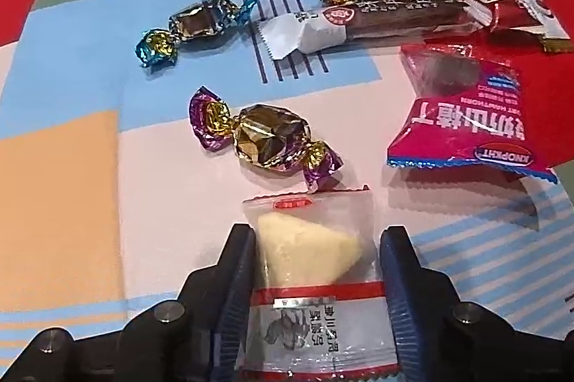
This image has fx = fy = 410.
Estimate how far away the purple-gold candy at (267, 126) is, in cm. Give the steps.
Actual size ≈ 2.2 cm
Edges: (253, 164), (276, 106)
Apparent size = sqrt((276 - 253)^2 + (164 - 106)^2) = 62 px
Distance from the camera = focal length * actual size / apparent size = 410 * 2.2 / 62 = 14.5 cm
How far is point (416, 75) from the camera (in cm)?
16.4
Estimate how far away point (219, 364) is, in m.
0.068
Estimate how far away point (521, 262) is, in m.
0.125
